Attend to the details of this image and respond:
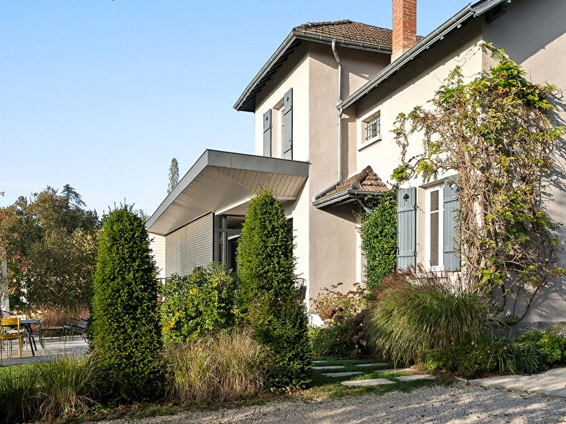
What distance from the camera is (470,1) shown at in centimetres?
918

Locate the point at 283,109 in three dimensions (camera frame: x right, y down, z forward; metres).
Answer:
(0.02, -2.48, 14.73)

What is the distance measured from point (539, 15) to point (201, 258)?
1151 cm

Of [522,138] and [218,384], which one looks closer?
[218,384]

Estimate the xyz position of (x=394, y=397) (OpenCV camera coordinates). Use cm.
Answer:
(129, 212, 706)

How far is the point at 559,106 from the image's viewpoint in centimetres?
1001

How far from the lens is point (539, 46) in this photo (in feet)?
33.0

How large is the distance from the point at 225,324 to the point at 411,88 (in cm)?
576

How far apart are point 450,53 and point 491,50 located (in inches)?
39.3

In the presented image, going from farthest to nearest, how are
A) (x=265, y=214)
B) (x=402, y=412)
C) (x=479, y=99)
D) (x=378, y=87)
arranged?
(x=378, y=87)
(x=479, y=99)
(x=265, y=214)
(x=402, y=412)

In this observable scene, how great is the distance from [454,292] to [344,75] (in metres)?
6.08

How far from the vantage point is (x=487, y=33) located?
9.67 meters

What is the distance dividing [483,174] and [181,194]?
7.56m

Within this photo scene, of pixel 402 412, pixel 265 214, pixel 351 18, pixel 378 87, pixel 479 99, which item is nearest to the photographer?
pixel 402 412

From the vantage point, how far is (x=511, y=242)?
933 centimetres

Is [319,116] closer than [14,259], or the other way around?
[319,116]

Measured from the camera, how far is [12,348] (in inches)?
547

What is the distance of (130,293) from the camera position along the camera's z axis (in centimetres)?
690

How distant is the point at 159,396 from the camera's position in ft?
22.9

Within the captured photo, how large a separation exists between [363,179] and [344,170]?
127cm

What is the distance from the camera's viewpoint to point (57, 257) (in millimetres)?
21171

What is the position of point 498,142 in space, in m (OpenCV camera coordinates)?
(3.42, -1.11, 9.50)
